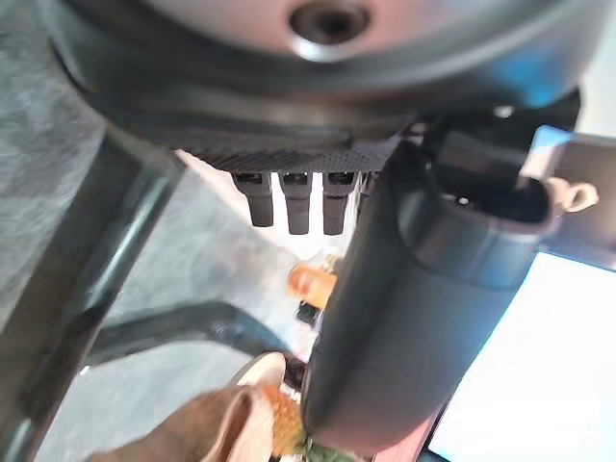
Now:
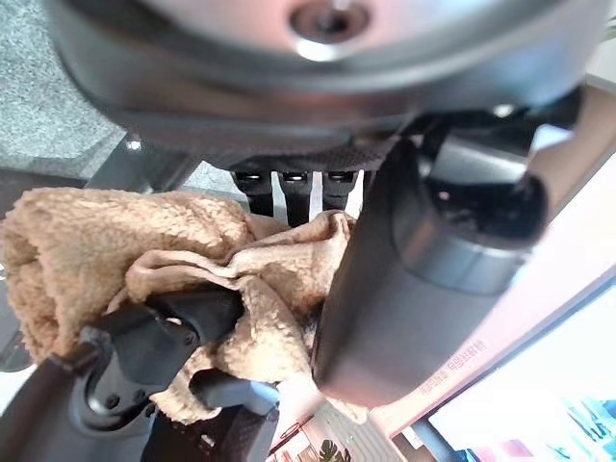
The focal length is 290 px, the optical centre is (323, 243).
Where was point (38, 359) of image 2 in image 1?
out of view
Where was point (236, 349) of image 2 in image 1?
out of view
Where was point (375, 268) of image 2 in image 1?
on the gripper
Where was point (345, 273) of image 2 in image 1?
on the gripper
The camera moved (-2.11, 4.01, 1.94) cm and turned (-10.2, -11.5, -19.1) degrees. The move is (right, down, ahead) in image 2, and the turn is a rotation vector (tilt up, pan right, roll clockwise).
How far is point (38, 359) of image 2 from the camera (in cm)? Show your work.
In image 1: out of view, so can't triangulate
Depth by eye ~ 11.4 cm
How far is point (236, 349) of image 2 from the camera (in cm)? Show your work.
In image 1: out of view, so can't triangulate
Depth by eye ~ 10.2 cm
